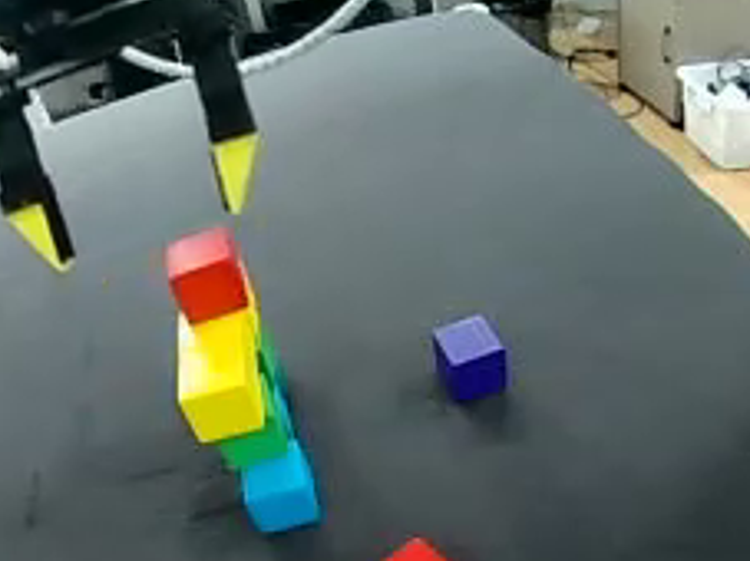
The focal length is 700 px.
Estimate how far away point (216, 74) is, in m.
0.284
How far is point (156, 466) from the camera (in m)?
0.385
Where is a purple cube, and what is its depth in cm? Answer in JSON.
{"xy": [470, 354], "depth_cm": 35.6}
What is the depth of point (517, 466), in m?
0.340
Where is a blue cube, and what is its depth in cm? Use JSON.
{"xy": [282, 496], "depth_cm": 32.2}
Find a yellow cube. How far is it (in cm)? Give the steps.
Position in the image: (216, 354)
Opposite edges: (214, 321), (226, 436)
Size in the image = √((226 - 214)² + (436 - 321)²) = 116 px
True size ≈ 5.4 cm
Distance from the camera = focal length × true size / size in the image = 700 × 5.4 / 116 = 32.6 cm
